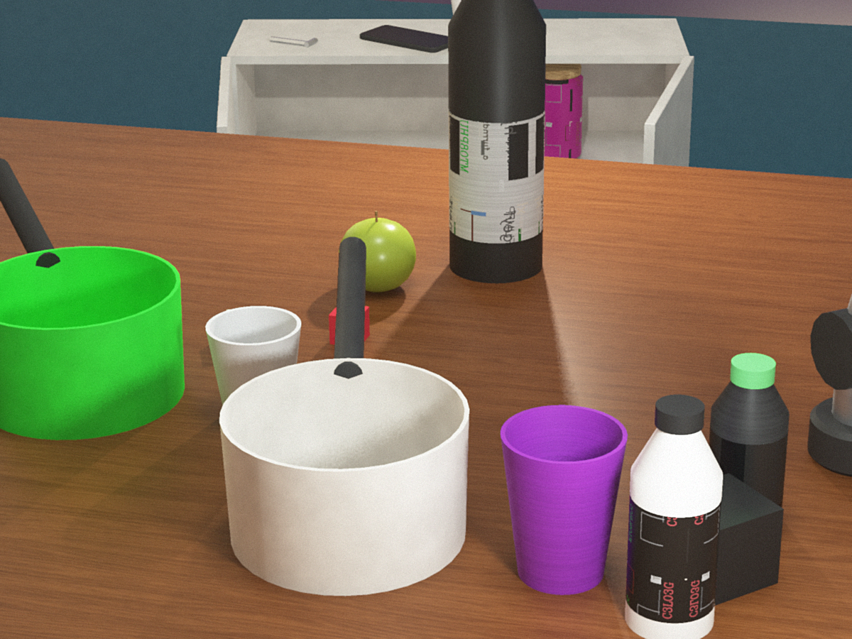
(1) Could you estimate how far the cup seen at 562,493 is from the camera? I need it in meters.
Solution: 1.17
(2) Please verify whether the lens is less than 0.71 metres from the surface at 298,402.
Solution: no
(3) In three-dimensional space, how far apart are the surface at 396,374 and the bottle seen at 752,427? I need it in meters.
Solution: 0.26
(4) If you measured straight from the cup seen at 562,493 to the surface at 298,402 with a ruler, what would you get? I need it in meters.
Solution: 0.24
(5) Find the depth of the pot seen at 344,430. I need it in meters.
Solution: 1.35
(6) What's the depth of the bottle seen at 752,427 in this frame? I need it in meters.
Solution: 1.24
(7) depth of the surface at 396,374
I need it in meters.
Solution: 1.32
